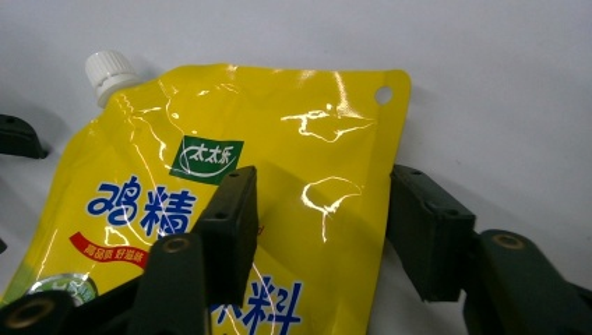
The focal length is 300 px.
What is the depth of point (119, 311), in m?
0.061
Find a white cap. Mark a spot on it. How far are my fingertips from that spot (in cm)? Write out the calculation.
Where the fingertips would meet: at (319, 185), depth ≈ 11.2 cm
White cap: at (112, 74), depth ≈ 13.4 cm
Forward = object depth − fingertip depth = 13.4 − 11.2 = 2.2 cm
Right of the fingertips ≈ -9.0 cm
Down from the fingertips ≈ -4.8 cm
Straight-line distance = √(forward² + right² + down²) = √(2.2² + (-9.0)² + (-4.8)²) = 10.4 cm
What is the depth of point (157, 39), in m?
0.163
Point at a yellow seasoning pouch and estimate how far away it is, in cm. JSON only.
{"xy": [214, 119], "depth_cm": 13.1}
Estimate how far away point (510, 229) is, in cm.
10.3
